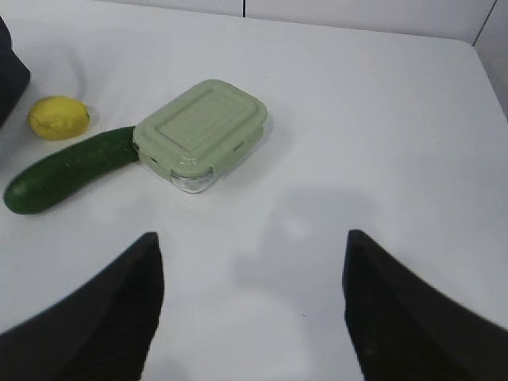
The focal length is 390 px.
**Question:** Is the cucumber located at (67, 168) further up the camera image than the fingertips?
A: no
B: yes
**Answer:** B

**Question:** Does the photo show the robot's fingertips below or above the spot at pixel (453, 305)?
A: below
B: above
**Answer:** B

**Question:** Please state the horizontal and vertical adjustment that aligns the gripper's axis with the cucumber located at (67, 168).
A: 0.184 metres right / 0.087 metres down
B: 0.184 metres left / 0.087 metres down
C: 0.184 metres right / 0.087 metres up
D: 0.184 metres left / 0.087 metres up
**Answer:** B

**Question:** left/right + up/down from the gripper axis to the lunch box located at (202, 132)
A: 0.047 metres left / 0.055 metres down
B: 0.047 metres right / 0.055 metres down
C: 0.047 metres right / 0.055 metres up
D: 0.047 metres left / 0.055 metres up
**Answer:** A

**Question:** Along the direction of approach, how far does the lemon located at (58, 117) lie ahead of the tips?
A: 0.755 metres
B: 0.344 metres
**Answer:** B

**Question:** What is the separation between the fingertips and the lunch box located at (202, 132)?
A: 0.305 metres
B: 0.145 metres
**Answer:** A

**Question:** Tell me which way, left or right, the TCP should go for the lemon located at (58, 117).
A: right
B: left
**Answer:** B

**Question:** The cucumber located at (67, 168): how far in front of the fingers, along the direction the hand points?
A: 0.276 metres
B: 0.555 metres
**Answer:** A

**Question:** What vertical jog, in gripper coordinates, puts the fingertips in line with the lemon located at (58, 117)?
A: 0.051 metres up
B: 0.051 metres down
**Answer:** B

